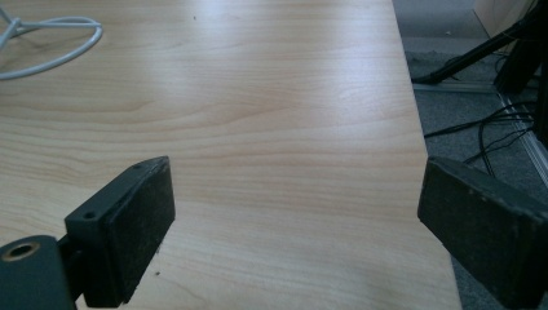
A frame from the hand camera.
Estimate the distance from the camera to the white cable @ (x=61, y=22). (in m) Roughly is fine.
Approx. 0.36 metres.
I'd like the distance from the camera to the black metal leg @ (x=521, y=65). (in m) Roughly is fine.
Approx. 1.07 metres.
